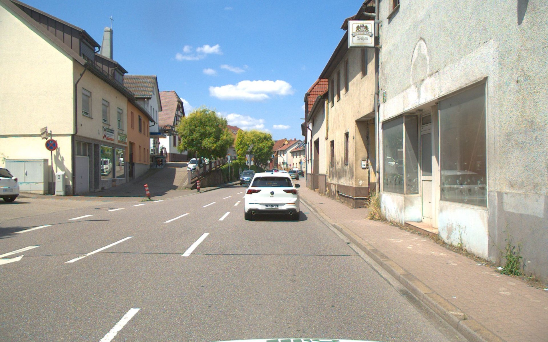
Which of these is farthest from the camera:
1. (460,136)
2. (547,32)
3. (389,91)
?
(389,91)

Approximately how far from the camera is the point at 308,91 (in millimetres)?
36647

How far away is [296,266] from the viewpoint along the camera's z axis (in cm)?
740

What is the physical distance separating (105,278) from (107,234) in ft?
16.4

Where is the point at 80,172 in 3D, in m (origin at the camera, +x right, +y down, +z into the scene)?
(-11.43, 0.25, 26.55)

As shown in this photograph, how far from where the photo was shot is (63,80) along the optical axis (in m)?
24.6

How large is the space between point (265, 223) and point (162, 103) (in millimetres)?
61758

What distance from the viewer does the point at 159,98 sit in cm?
5986

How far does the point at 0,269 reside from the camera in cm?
720

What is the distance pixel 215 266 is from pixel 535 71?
205 inches

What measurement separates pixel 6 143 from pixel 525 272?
26.0 m

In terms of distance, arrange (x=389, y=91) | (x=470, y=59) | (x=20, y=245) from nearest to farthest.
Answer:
(x=470, y=59) → (x=20, y=245) → (x=389, y=91)

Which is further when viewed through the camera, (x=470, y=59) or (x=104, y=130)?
(x=104, y=130)

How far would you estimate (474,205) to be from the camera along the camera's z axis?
732cm

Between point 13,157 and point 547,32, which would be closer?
point 547,32

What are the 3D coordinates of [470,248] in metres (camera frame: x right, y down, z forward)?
(3.10, 1.24, 7.45)

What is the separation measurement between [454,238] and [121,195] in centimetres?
2316

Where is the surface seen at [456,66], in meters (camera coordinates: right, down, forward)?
(3.07, -1.68, 7.95)

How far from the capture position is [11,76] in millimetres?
24614

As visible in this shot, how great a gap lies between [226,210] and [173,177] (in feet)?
95.4

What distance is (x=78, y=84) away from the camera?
82.5 feet

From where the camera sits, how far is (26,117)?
2456cm

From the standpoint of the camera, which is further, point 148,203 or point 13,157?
point 13,157
